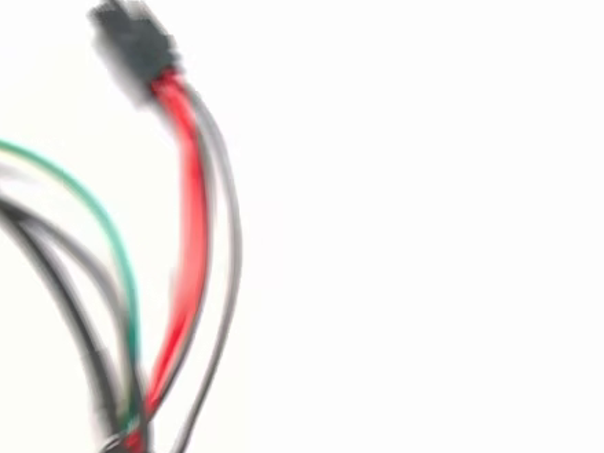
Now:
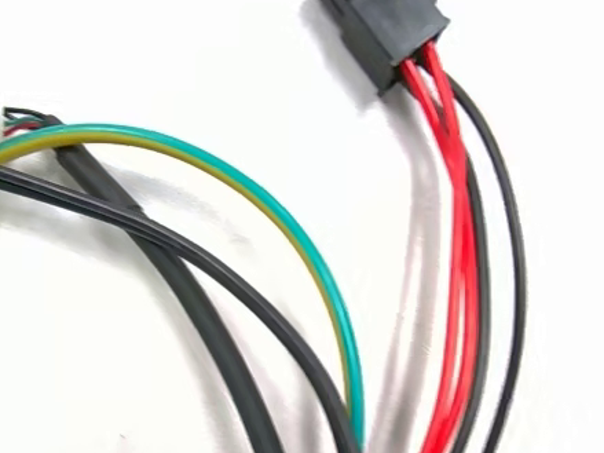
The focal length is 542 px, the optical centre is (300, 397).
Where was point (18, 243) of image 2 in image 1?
out of view
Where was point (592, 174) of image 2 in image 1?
[290, 150]
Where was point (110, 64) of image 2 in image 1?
out of view
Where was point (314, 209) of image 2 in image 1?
[109, 181]
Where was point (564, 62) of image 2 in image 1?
[267, 76]
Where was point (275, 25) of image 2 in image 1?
[69, 53]
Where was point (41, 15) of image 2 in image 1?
out of view
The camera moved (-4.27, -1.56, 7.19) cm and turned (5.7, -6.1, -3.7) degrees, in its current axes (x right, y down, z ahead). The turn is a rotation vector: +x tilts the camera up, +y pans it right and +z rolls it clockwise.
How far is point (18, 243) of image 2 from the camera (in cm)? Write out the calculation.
Same point in image 1: out of view, so can't triangulate
Depth by eye ~ 12.0 cm
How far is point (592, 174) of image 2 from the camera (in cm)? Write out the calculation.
Same point in image 1: (290, 150)
Lens distortion: small
With the camera's turn undone = (290, 150) rotated by (-5.7, 6.1, 3.7) degrees = (361, 213)
Shift in x = 361 - 592 = -231 px
Pixels from centre = 361 - 300 = 61 px
Depth = (focal length * move right - pixels from centre * move ahead) / shift = (542 * (-4.27) - 61 * 7.19) / (-231) = (-2314.34 - 438.59) / (-231) = -2752.93 / (-231) = 11.9 cm
